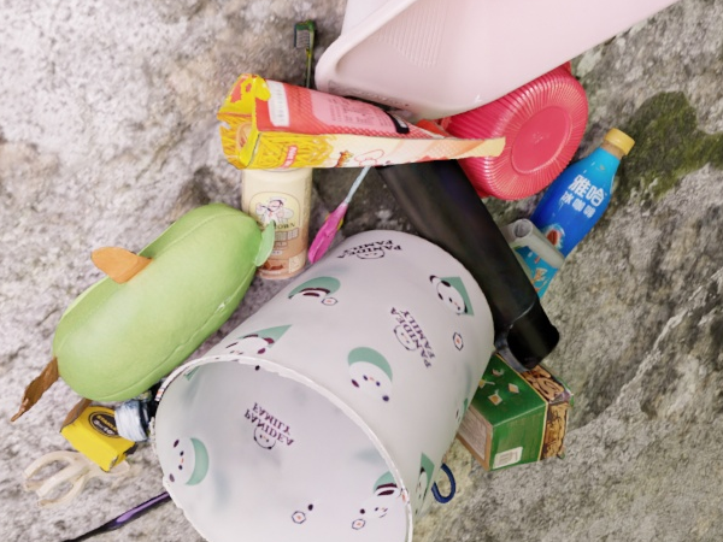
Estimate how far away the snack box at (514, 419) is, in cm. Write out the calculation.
Edge pixels: (498, 354), (498, 469)
Actual span across the line of sight ~ 13.7 cm
Span in the image = 469 - 354 = 115 px
Focal length ~ 1110 px
Depth = focal length * actual span / span in the image = 1110 * 13.7 / 115 = 132.2 cm
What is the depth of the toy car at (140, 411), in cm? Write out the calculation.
Edge pixels: (141, 393), (141, 444)
Actual span across the line of sight ~ 4.4 cm
Span in the image = 444 - 393 = 51 px
Depth = focal length * actual span / span in the image = 1110 * 4.4 / 51 = 95.8 cm
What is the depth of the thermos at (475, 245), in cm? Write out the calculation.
Edge pixels: (413, 162), (543, 361)
Actual span across the line of sight ~ 21.9 cm
Span in the image = sqrt((543 - 413)**2 + (361 - 162)**2) = 238 px
Depth = focal length * actual span / span in the image = 1110 * 21.9 / 238 = 102.1 cm
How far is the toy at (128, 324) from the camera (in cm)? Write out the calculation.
Edge pixels: (228, 205), (14, 419)
Actual span across the line of sight ~ 24.3 cm
Span in the image = sqrt((228 - 14)**2 + (419 - 205)**2) = 303 px
Depth = focal length * actual span / span in the image = 1110 * 24.3 / 303 = 89.0 cm
